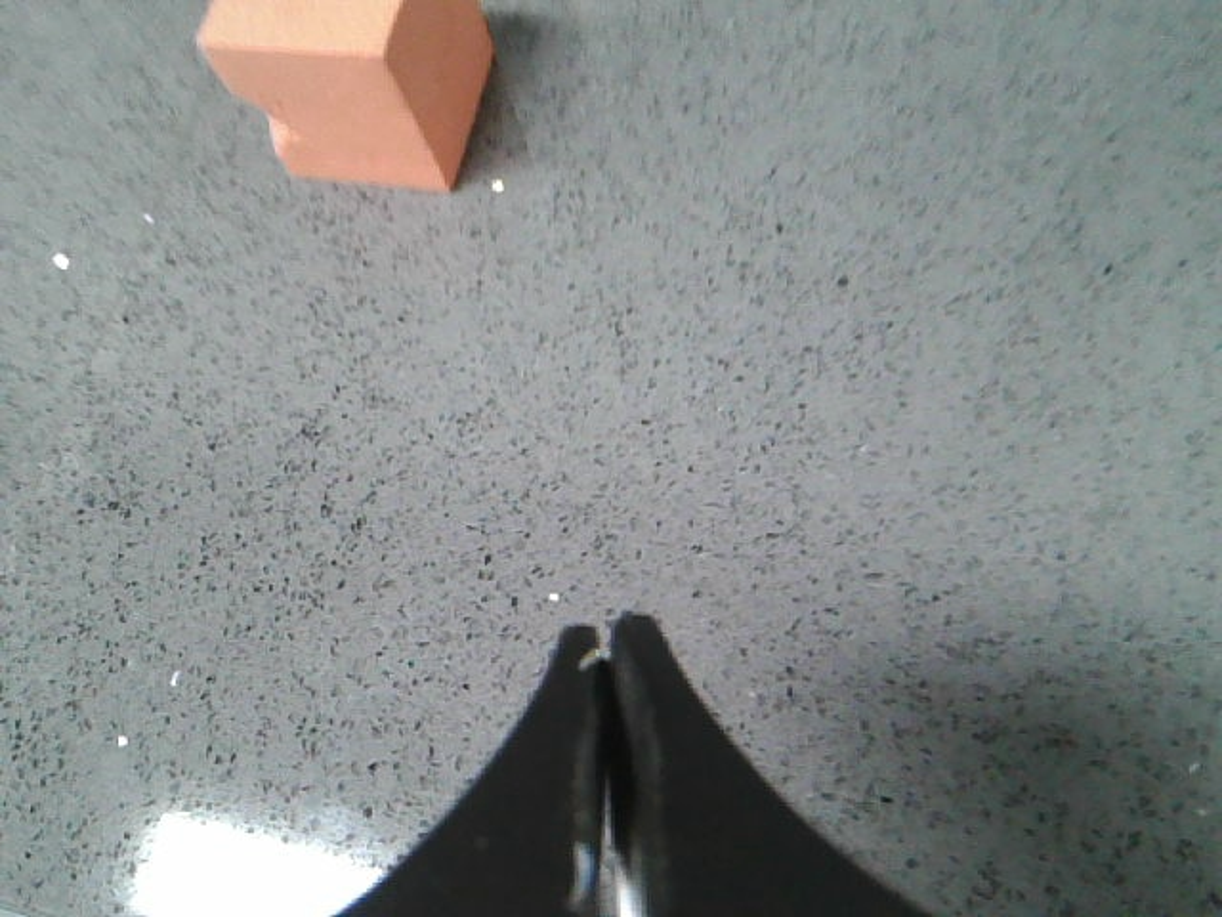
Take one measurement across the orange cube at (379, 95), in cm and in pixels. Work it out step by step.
Actual size ≈ 7.8 cm
Edges: (239, 95), (480, 95)
Apparent size = 480 - 239 = 241 px
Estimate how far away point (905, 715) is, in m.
0.236
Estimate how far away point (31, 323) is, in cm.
32.3
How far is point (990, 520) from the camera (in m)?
0.251
